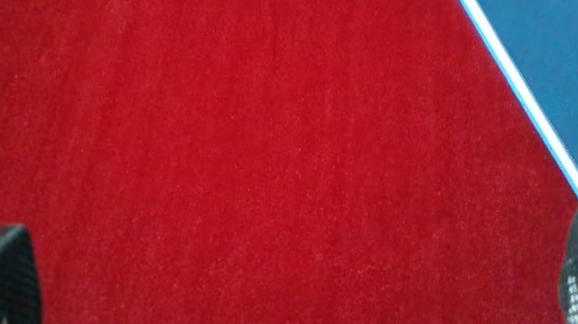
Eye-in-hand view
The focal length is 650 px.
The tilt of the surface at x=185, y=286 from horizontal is 0 deg.
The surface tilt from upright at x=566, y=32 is 89 deg.
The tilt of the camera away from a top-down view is 24 deg.
